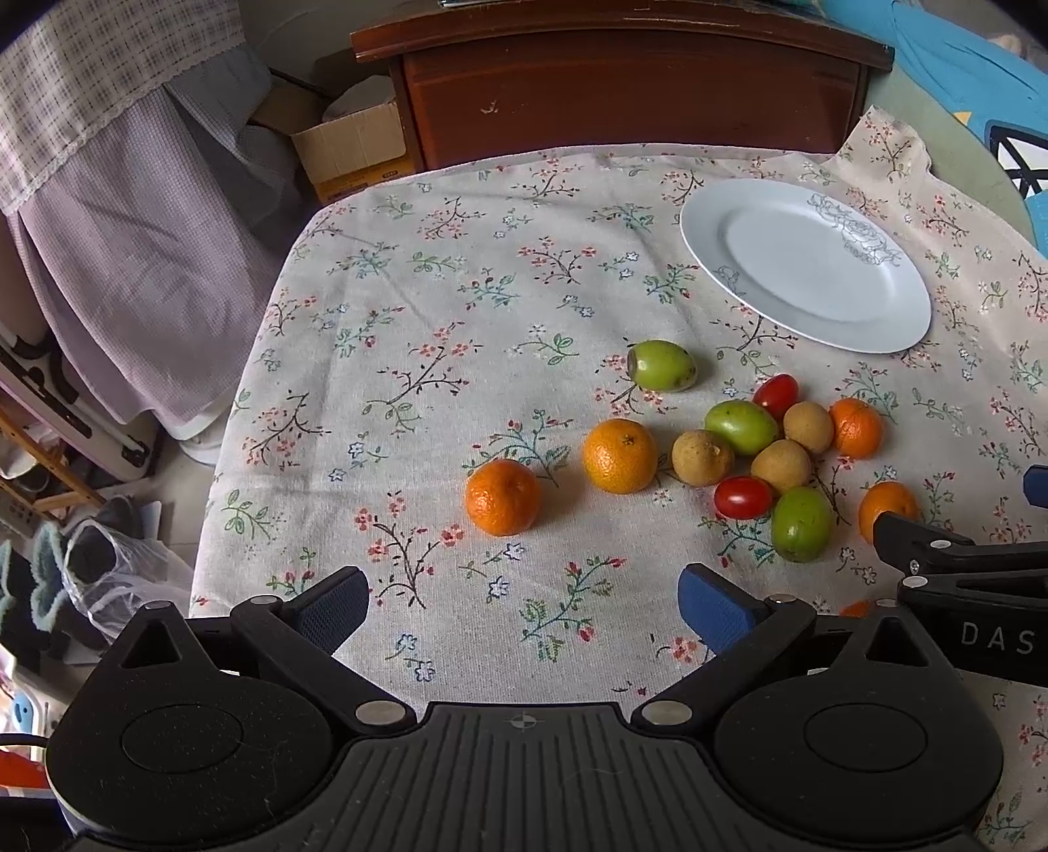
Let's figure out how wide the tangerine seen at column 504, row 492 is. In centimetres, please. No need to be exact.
Probably around 3 centimetres.
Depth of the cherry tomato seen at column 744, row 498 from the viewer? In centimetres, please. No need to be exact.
Approximately 20 centimetres.
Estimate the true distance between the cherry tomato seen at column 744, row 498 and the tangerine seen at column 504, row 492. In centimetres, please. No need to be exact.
I'd say 10 centimetres.
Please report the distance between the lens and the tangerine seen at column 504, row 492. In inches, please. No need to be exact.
Somewhere near 8 inches.
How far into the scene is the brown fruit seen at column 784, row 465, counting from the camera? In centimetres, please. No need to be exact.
20 centimetres.
